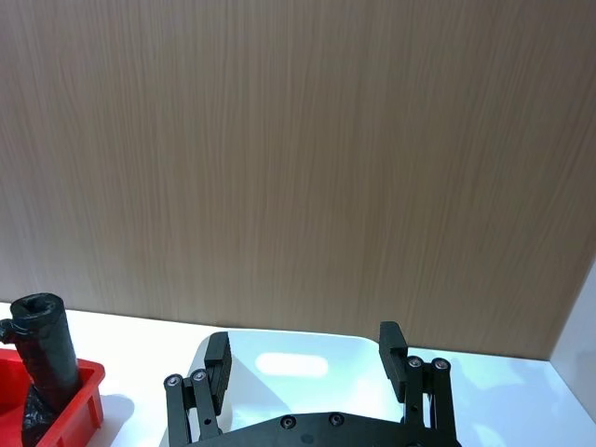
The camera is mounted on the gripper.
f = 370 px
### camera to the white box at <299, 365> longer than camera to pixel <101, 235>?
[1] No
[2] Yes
[1]

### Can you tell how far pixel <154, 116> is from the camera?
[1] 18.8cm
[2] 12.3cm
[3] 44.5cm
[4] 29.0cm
[3]

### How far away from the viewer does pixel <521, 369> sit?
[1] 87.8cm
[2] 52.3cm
[2]

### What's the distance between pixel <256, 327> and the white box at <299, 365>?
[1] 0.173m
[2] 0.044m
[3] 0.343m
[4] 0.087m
[1]

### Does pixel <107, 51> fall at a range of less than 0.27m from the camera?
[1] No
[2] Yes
[1]

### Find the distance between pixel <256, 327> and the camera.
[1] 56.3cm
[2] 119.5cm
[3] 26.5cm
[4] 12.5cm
[1]

